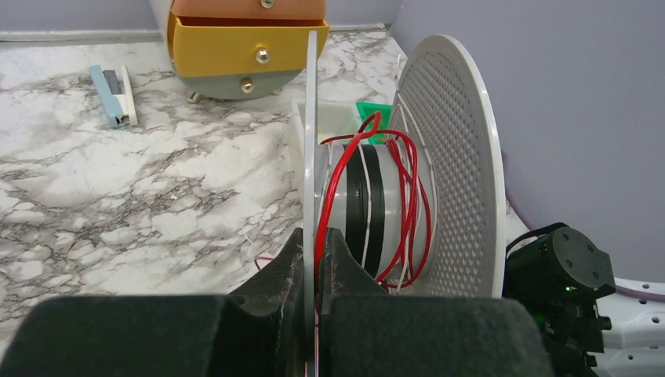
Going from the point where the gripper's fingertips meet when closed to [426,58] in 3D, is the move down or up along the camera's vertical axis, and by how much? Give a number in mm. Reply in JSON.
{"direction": "up", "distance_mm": 89}

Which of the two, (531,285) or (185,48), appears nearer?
(531,285)

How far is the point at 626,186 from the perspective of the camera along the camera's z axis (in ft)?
2.006

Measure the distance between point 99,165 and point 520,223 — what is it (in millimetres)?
783

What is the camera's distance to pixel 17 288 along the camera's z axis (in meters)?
0.368

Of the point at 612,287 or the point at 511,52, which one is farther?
the point at 511,52

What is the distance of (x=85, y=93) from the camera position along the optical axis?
1.650 ft

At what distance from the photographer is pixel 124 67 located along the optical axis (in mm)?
516

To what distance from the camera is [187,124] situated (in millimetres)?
543

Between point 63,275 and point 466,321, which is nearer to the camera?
point 466,321

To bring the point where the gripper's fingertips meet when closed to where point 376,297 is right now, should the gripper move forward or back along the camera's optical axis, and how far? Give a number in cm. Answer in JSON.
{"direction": "back", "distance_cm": 11.5}

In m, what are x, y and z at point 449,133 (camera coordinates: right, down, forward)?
(0.050, -0.026, 0.149)

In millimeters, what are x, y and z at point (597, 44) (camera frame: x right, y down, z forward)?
(459, -259, 588)

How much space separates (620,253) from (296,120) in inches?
26.10

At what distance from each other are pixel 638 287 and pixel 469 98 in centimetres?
35.7

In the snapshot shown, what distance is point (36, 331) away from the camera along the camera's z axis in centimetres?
3.1

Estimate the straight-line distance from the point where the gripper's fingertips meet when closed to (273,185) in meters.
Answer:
0.410

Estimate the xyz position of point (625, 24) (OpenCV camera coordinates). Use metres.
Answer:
(0.476, -0.275, 0.553)

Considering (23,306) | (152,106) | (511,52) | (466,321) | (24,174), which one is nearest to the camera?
(466,321)

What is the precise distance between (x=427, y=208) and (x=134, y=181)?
44.9cm

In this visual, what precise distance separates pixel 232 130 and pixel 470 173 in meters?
0.500

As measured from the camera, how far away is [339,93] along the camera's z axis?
2.329ft

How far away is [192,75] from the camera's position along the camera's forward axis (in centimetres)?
46.8

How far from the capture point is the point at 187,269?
0.441m

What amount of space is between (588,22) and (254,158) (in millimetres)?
628

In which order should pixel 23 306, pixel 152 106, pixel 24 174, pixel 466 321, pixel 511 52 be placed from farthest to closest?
pixel 511 52 > pixel 152 106 > pixel 24 174 > pixel 23 306 > pixel 466 321

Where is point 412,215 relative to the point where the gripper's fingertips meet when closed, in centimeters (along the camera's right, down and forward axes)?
(4.3, -0.8, 1.0)
